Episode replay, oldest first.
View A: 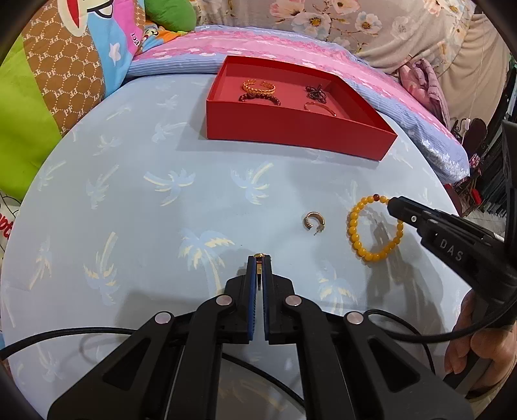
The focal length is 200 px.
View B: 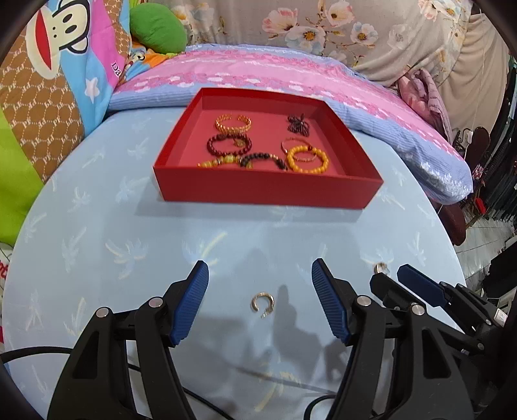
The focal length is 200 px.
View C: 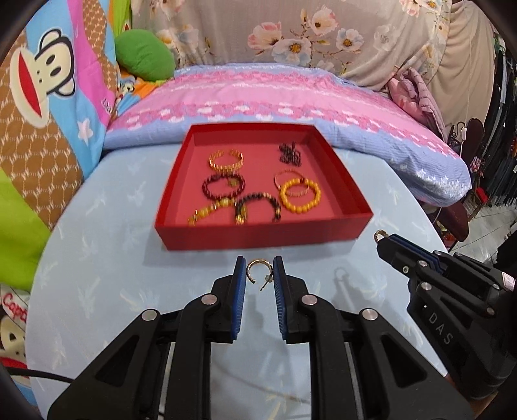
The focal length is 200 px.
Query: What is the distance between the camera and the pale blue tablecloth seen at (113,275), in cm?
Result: 18.4
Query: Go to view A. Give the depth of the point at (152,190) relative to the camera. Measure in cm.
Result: 16.1
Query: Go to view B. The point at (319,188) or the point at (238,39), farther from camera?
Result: point at (238,39)
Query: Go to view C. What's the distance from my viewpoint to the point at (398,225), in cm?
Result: 26.0
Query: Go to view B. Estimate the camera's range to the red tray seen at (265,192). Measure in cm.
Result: 19.5
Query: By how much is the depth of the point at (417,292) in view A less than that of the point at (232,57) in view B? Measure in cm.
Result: 46.6
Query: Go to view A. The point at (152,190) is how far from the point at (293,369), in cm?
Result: 18.3
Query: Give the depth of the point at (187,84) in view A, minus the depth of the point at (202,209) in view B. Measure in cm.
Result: 10.3
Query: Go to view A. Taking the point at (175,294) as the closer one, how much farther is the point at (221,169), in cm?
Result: 6.9
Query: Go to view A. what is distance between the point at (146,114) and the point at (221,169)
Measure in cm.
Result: 16.6
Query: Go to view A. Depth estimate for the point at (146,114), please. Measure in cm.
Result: 23.2
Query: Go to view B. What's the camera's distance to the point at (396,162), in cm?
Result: 32.9
